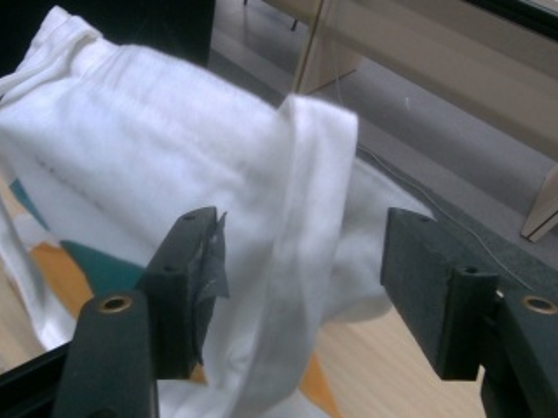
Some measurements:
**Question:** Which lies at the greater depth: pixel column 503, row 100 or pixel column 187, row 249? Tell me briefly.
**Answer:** Pixel column 503, row 100 is further.

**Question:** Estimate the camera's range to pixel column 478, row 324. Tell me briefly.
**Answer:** It's about 0.07 meters away.

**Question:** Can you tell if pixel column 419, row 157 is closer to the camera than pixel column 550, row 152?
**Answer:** Nope.

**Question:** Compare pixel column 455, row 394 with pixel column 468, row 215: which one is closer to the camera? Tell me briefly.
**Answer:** Closer: pixel column 455, row 394

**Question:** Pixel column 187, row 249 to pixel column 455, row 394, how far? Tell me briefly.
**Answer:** Somewhere around 0.39 meters.

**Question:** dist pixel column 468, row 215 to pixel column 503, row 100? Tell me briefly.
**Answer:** 0.41 meters or so.

